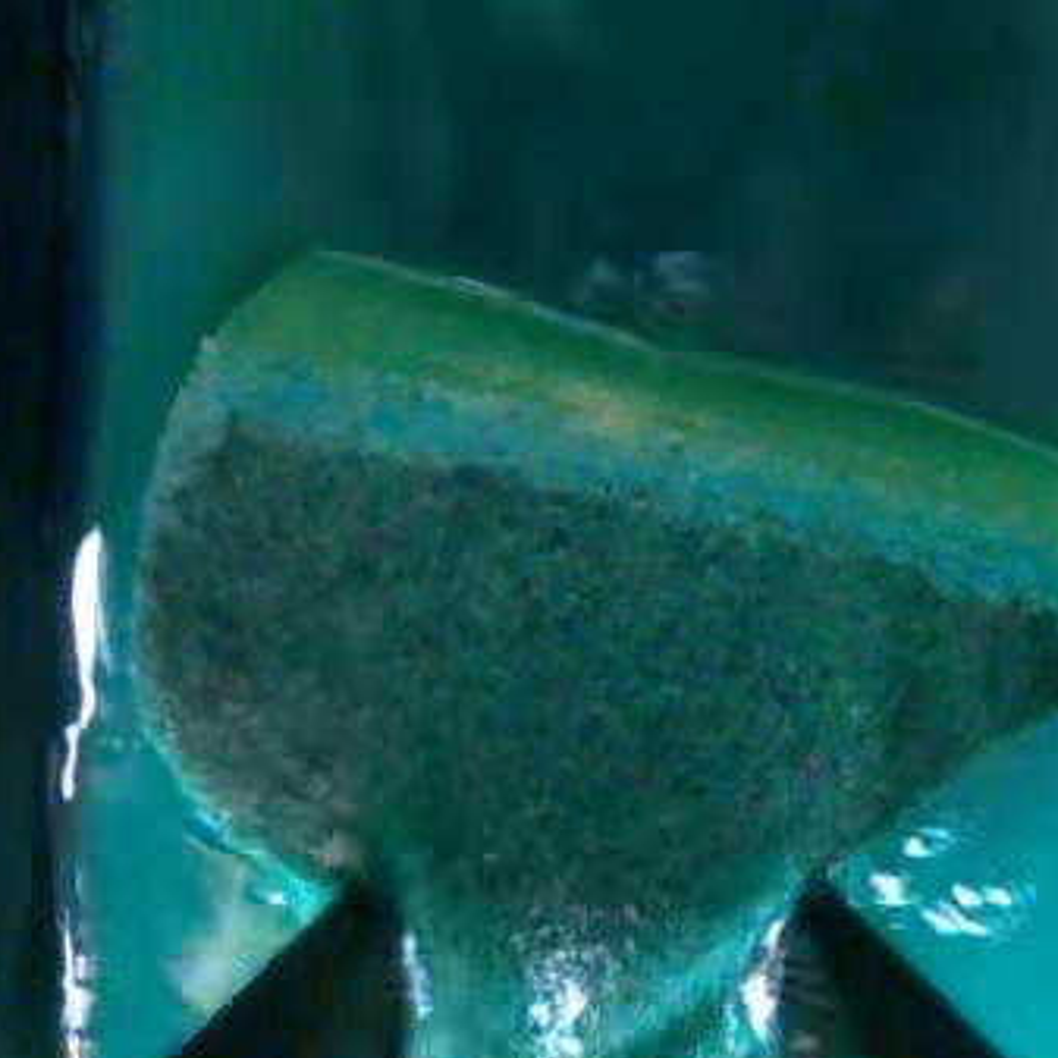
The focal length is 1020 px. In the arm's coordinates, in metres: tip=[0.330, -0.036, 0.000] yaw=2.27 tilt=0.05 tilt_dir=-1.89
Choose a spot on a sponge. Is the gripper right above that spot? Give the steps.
Sponge: pixel (616, 598)
Going straight down, the gripper lands at: (582, 927)
Gap right in the image ≈ 0.002 m
Gap up in the image ≈ 0.037 m
Image right, in the arm's axes = (cos(yaw), sin(yaw)) = (cos(2.27), sin(2.27)) = (-0.644, 0.765)
Image up, in the arm's axes = (-sin(yaw), cos(yaw)) = (-0.765, -0.644)
Move = gap right × image right + gap up × image up = 0.002 × (-0.644, 0.765) + 0.037 × (-0.765, -0.644) = (-0.030, -0.022) m
Goal = tip + move = (0.330, -0.036) + (-0.030, -0.022) = (0.300, -0.058) m
Distance to move = √((-0.030)² + (-0.022)²) = 0.037 m
Lined up (within 0.02 m)? 0.037 ≥ 0.02, so no
